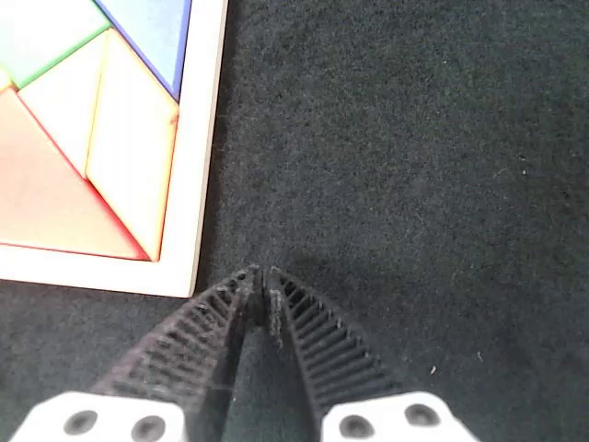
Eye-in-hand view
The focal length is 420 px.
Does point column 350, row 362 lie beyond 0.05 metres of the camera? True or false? true
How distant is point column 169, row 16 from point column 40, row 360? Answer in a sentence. The 3D distance between point column 40, row 360 and point column 169, row 16 comes to 0.118 metres.
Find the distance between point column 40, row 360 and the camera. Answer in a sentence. The depth of point column 40, row 360 is 0.130 metres.
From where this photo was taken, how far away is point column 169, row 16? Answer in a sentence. The depth of point column 169, row 16 is 0.141 metres.
